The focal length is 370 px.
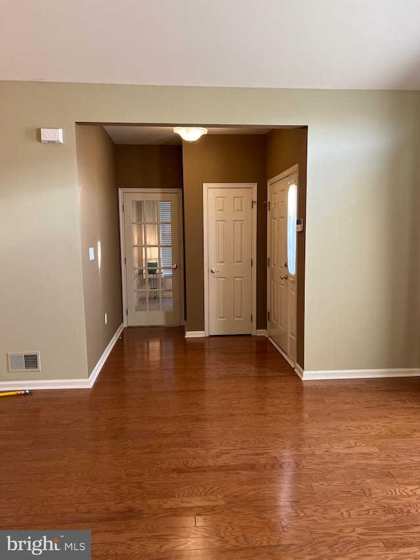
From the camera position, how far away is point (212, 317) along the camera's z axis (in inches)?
201

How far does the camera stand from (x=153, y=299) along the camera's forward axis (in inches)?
224

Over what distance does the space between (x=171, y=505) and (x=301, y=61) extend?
10.4 feet

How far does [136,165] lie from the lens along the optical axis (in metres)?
5.44

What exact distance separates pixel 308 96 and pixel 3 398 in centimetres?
372

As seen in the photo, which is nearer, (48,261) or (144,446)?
(144,446)

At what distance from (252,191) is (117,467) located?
12.2 ft

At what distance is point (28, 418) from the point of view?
2.84m

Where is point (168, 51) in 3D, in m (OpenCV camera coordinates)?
(-0.31, -1.68, 2.74)

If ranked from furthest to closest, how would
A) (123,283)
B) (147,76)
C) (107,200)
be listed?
1. (123,283)
2. (107,200)
3. (147,76)

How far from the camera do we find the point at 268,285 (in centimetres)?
504

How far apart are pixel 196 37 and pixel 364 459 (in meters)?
3.01

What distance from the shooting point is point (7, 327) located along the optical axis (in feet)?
10.7

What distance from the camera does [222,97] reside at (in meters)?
3.20

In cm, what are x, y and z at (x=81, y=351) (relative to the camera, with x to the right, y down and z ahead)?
(-116, 64, 336)

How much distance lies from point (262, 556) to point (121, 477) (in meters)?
0.91

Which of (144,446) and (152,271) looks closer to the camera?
(144,446)

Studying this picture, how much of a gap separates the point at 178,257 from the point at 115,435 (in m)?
3.37

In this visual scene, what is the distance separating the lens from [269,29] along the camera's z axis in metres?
2.58

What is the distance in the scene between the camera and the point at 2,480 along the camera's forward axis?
2109mm

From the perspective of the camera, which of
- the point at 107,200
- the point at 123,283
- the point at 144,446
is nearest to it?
the point at 144,446

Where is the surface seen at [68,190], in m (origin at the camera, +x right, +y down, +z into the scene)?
(-1.21, -0.76, 3.19)

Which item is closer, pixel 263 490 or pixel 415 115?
pixel 263 490
